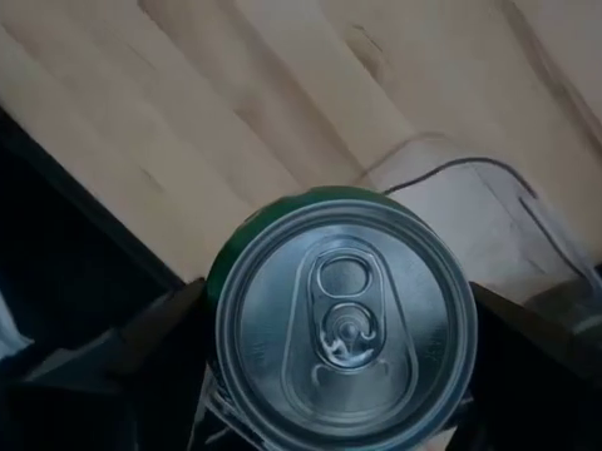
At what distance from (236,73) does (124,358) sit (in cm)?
27.1

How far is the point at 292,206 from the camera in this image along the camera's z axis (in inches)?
3.50

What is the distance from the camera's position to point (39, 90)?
322 mm

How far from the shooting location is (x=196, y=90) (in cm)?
30.7

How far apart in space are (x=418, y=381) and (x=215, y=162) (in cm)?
27.1

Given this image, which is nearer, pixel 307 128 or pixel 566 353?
pixel 566 353

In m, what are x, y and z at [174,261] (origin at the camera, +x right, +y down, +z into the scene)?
(-0.118, 0.033, 0.378)

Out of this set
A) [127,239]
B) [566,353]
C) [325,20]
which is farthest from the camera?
[127,239]

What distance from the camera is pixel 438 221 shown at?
1.074 ft

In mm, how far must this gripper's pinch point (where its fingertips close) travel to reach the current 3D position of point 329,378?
23

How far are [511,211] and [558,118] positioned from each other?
0.072 metres

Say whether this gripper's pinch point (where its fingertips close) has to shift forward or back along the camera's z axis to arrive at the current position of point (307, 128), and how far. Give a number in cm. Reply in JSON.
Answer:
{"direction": "forward", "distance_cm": 20.0}

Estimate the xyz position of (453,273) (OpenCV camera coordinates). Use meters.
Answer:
(0.035, 0.011, 0.094)

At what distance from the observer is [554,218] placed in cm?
31.4

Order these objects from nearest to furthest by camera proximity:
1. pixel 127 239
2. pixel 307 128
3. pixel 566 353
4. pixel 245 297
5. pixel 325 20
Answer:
pixel 566 353 < pixel 245 297 < pixel 325 20 < pixel 307 128 < pixel 127 239

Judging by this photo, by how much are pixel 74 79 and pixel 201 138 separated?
0.109 meters

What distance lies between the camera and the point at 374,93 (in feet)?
0.959

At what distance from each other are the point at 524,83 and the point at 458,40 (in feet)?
0.177

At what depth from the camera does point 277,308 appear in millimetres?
91

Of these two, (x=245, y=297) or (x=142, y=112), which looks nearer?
(x=245, y=297)

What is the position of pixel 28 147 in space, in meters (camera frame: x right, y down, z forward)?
(-0.236, -0.068, 0.343)

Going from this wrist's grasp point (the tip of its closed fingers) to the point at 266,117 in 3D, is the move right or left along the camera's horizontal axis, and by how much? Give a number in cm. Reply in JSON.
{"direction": "left", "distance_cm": 3.4}

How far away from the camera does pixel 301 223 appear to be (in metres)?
0.088

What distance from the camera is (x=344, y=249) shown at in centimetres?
9.1

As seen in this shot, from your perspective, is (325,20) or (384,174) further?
(384,174)

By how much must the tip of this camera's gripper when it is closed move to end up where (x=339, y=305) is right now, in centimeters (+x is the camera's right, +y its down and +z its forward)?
(0.1, -0.1, -1.6)
